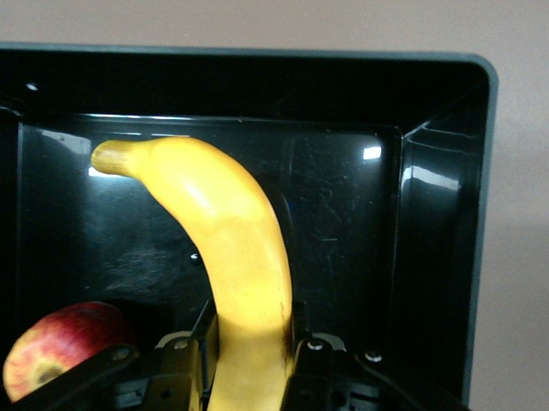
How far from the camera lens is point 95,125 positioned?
0.26 m

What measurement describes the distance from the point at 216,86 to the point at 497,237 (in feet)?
0.69

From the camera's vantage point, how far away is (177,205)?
13.9cm

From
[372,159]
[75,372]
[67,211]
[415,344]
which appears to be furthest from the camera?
[67,211]

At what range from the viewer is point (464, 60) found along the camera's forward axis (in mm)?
136

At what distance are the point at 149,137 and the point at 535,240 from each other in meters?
0.29

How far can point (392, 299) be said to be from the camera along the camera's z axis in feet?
0.80

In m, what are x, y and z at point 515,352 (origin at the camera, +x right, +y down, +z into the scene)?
(0.164, 0.099, 0.228)

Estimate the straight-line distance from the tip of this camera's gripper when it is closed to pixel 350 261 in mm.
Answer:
106

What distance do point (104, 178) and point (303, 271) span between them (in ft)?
0.56

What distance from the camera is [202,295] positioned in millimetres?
257

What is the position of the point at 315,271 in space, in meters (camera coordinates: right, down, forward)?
(0.028, 0.046, 0.248)

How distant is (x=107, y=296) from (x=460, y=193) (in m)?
0.26

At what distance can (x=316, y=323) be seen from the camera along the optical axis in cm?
24.9

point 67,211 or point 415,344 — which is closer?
point 415,344

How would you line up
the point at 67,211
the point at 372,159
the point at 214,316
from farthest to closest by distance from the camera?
the point at 67,211 → the point at 372,159 → the point at 214,316

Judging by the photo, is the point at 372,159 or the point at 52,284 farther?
the point at 52,284

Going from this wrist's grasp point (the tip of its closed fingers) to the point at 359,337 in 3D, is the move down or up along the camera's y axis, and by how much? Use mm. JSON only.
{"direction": "down", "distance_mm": 34}

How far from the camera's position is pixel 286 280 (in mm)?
141

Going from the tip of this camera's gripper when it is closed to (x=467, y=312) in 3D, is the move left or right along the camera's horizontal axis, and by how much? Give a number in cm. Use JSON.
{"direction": "right", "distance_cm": 9.8}

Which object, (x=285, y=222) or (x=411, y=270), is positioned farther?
(x=285, y=222)

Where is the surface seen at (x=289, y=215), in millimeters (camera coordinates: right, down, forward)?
(9, 5, 248)

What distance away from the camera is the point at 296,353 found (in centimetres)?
12.1

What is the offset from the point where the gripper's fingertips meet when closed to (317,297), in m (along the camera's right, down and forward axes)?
(0.041, 0.004, 0.084)

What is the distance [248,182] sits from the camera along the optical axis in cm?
14.2

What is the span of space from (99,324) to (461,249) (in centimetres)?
22.4

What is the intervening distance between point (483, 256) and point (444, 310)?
0.08 metres
